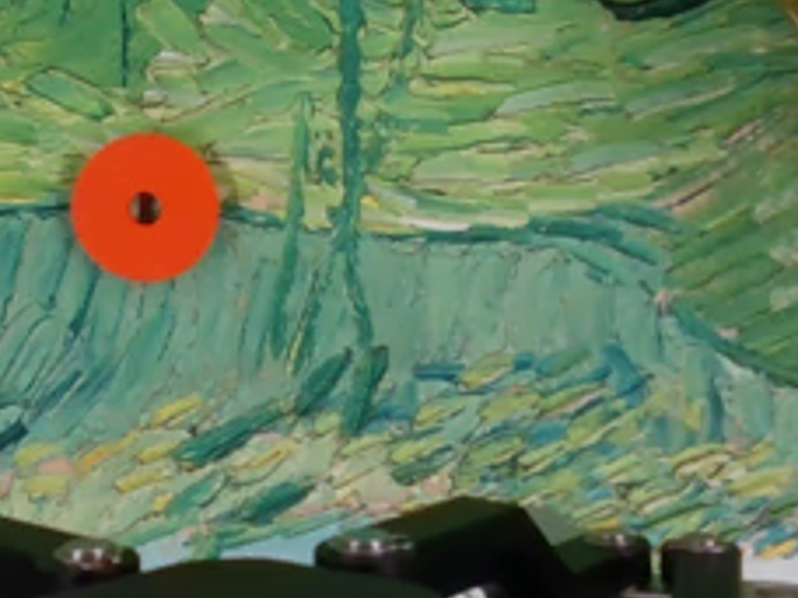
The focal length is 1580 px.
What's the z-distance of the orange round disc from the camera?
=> 43.6 centimetres
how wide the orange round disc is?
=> 4.0 centimetres
